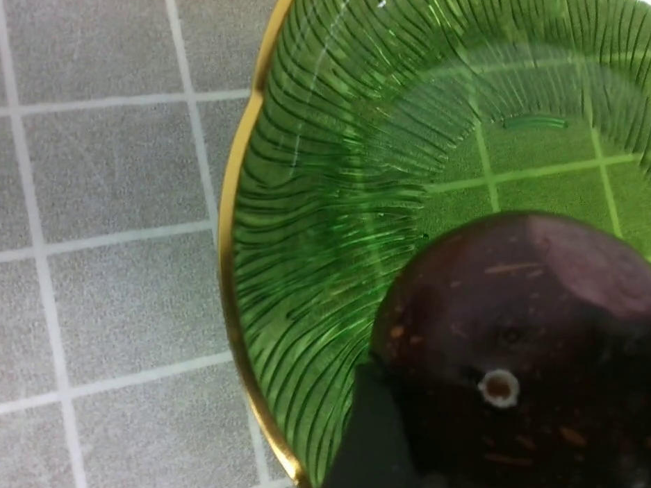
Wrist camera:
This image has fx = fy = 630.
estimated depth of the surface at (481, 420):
97 millimetres.
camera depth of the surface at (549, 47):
222 millimetres.
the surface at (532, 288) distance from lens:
99 millimetres.
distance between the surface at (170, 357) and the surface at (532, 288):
110 millimetres.
